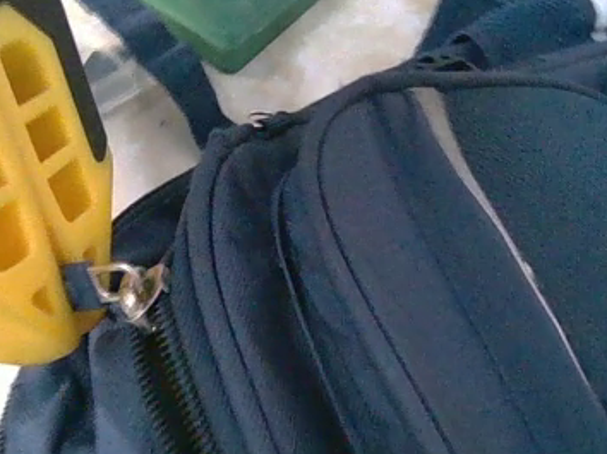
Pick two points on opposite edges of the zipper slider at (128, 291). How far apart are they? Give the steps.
Physical span ≈ 1.1 cm
Opposite edges: (128, 264), (128, 321)
Span in pixels = 321 − 264 = 57 px
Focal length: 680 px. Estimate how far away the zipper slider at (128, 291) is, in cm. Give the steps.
Distance = focal length × physical span / span in pixels = 680 × 1.1 / 57 = 13.1 cm
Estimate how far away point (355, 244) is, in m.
0.156
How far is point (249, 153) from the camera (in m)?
0.164
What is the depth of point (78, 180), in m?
0.134
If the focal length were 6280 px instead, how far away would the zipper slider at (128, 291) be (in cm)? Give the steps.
Distance = focal length × physical span / span in pixels = 6280 × 1.1 / 57 = 121.2 cm
